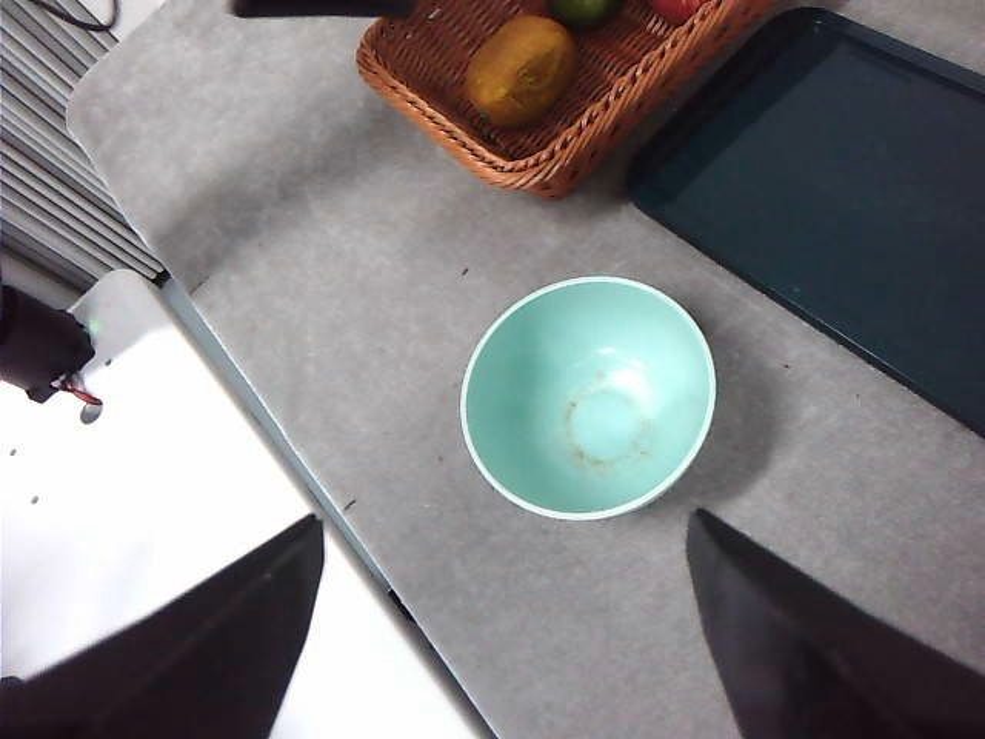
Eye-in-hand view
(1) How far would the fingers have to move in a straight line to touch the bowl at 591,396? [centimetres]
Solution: 25.8 centimetres.
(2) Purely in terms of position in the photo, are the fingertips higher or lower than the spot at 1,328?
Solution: Lower.
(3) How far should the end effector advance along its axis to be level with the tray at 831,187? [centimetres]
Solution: 28.0 centimetres.
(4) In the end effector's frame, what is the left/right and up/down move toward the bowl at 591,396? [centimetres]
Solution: Right by 4.7 centimetres, then down by 7.9 centimetres.
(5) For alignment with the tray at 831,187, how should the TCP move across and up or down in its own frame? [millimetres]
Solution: Right by 175 millimetres, then up by 27 millimetres.
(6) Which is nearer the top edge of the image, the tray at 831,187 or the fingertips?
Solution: The tray at 831,187.
